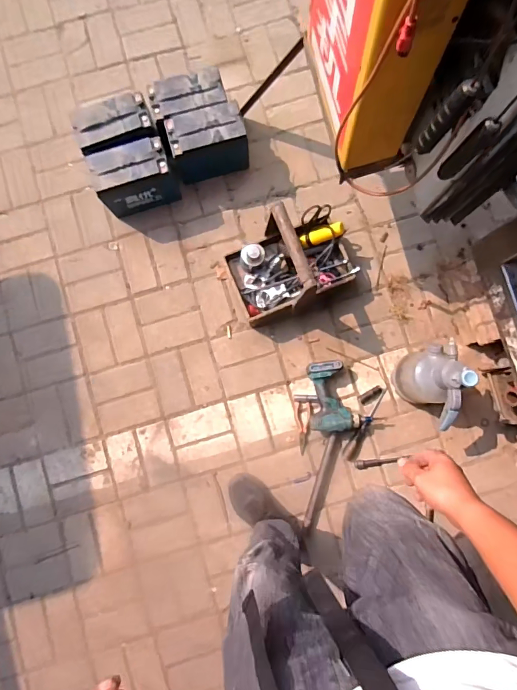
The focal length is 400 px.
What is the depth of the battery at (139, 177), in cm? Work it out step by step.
Edges: (94, 190), (169, 166)
Physical size ≈ 24.1 cm
Apparent size = √((169 − 94)² + (190 − 166)²) = 79 px
Depth = focal length × physical size / apparent size = 400 × 24.1 / 79 = 122.0 cm
